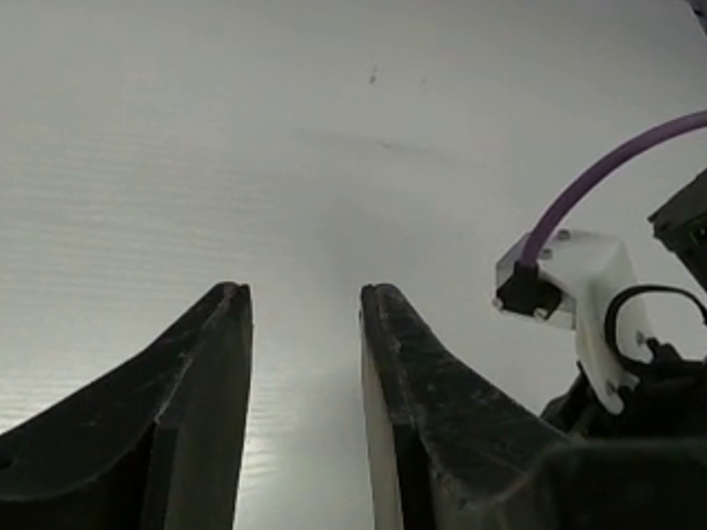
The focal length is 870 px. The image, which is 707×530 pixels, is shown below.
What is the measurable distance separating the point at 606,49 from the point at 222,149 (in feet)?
1.383

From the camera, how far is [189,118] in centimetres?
44.5

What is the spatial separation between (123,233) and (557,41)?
439mm

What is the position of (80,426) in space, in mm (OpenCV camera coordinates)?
(-27, 16, 85)

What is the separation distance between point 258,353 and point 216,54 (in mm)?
180

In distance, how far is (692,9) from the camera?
88.1cm

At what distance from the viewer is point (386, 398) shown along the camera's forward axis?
0.310 ft

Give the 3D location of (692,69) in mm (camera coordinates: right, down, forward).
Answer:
(318, -183, 806)

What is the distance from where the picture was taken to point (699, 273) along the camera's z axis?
0.298 m

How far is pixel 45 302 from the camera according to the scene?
356 millimetres

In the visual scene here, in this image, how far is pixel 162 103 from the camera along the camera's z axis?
0.440 m

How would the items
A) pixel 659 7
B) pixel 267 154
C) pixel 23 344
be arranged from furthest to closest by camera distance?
pixel 659 7
pixel 267 154
pixel 23 344

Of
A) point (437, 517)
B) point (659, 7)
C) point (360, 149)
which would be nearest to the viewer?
point (437, 517)

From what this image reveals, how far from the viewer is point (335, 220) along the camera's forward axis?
0.466 m

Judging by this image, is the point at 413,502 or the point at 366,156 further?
the point at 366,156

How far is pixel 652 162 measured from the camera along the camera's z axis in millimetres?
678

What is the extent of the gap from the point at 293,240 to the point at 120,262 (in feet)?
0.311

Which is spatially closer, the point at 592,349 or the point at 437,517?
the point at 437,517

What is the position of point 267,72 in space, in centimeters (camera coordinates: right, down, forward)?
(-5.0, -11.1, 49.4)

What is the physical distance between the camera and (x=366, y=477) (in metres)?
0.399

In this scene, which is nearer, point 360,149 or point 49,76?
point 49,76

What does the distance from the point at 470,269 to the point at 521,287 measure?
0.144 meters

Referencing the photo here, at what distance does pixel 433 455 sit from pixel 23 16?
1.336 ft
